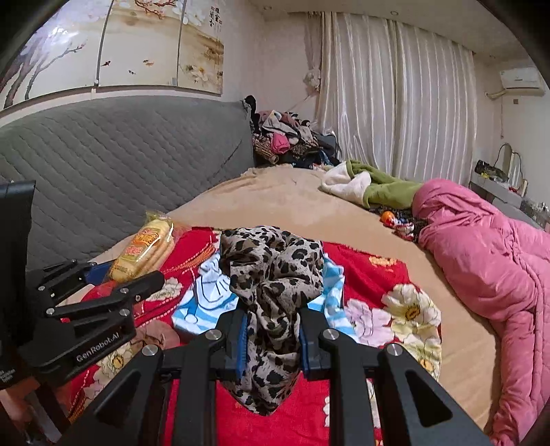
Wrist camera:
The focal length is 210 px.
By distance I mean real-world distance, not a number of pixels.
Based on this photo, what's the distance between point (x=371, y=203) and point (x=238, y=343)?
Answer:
about 0.99 meters
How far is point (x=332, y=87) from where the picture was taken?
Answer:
about 1.94 meters
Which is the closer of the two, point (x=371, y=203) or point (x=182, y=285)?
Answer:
point (x=182, y=285)
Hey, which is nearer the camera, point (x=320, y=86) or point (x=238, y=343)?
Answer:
point (x=238, y=343)
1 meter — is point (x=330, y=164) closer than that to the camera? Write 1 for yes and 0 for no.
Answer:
0
